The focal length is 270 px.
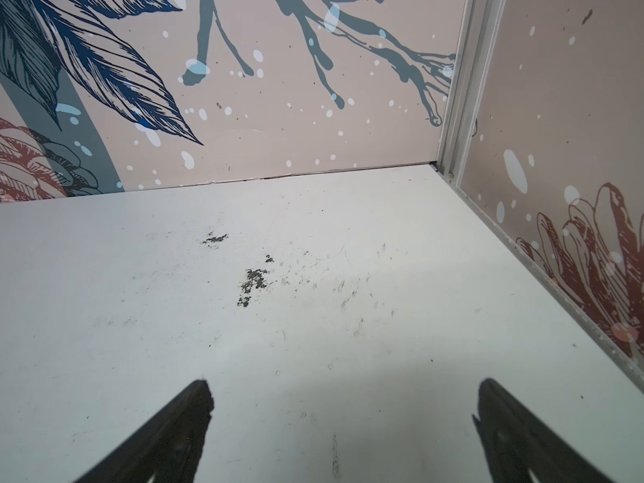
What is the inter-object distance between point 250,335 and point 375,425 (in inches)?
4.67

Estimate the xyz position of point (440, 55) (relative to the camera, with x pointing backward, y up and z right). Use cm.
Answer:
(-40.4, 27.1, 18.5)

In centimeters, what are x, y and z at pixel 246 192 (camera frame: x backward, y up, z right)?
(-42.2, 7.0, -11.1)

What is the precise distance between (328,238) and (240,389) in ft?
0.575

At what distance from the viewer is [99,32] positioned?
373 mm

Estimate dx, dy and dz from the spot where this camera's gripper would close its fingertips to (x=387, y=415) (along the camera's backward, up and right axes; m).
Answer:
(-0.086, -0.061, 0.038)

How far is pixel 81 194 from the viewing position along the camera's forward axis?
0.484m

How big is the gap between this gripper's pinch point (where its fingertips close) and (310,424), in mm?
110

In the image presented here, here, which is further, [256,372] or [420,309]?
[420,309]

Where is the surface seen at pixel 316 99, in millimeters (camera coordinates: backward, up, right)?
(-432, 213, -7)

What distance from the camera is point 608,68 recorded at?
214 mm

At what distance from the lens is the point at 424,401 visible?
0.607ft

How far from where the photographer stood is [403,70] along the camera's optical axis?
41.5 cm

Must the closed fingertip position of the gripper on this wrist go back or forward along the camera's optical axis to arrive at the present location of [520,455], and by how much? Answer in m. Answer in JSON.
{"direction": "back", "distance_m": 0.026}

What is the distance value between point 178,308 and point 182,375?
6.6 centimetres

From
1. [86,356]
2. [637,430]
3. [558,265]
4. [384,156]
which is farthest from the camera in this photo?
[384,156]

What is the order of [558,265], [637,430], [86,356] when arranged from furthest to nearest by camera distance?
1. [558,265]
2. [86,356]
3. [637,430]

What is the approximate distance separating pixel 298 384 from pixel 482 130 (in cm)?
42.4

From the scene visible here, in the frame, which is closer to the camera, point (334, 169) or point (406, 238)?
point (406, 238)

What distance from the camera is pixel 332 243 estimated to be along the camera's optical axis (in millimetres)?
318

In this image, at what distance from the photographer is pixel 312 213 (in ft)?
1.210

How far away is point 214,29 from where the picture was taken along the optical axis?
37.7cm

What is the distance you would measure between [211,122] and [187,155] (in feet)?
0.223

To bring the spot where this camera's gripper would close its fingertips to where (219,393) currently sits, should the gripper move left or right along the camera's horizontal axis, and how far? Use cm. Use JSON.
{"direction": "left", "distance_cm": 7.9}

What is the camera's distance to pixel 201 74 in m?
0.406

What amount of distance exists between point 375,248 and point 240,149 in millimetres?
296

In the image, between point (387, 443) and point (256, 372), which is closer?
point (387, 443)
